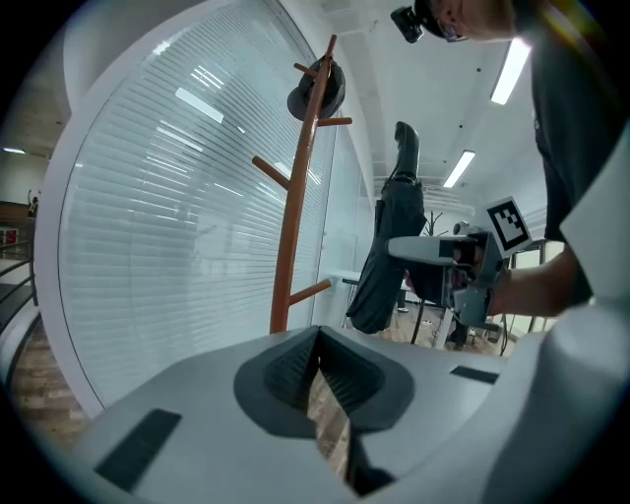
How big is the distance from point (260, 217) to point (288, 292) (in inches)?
13.99

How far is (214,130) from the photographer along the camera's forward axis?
28.2cm

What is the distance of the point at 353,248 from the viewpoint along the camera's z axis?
1889mm

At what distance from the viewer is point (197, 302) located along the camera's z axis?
1.051 ft

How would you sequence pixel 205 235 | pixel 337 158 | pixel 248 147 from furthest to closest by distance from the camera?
pixel 337 158
pixel 248 147
pixel 205 235

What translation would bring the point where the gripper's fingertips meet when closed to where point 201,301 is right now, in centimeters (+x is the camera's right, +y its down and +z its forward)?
(-31.2, 7.8, 22.1)

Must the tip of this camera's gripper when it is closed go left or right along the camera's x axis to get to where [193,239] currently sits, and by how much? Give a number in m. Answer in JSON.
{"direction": "left", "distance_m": 0.304}

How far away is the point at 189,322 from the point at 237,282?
0.611ft

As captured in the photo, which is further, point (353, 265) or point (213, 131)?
point (353, 265)

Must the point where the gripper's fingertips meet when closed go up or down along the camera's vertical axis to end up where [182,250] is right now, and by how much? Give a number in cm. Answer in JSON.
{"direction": "up", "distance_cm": 5.8}

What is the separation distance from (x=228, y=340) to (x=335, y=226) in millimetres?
1017

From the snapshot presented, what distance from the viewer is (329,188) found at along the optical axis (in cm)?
98.7

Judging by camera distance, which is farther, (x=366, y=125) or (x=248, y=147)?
(x=366, y=125)

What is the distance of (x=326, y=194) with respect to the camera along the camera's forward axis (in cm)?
96.4

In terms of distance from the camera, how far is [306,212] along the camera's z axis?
77.2 centimetres

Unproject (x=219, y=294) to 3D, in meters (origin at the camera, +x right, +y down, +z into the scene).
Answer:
(-0.280, 0.124, 0.382)

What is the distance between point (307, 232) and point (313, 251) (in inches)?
5.38

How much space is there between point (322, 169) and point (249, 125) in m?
0.58

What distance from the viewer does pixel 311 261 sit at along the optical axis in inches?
34.85

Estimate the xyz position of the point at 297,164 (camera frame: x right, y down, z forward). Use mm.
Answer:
(-31, -161, 248)

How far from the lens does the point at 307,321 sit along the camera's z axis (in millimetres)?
928

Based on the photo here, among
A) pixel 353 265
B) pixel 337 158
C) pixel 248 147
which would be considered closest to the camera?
pixel 248 147

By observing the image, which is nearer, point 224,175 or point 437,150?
point 224,175

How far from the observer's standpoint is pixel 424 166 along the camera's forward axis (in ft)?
8.65

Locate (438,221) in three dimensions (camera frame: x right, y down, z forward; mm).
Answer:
(2976, -740, 2937)

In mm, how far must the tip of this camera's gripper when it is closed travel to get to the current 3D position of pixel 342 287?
1588

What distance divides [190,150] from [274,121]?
376mm
